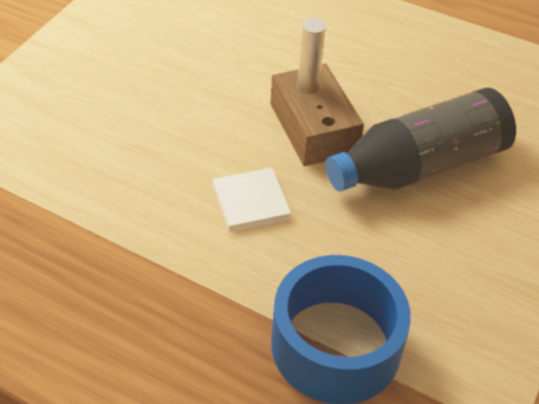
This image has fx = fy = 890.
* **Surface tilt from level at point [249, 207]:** 0°
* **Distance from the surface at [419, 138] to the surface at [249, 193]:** 5.7 inches
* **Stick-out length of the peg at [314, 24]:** 2.7 inches
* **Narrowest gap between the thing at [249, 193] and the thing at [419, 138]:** 1.6 inches
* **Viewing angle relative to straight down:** 41°
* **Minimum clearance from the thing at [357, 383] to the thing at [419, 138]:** 3.3 inches
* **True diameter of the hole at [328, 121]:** 0.5 inches
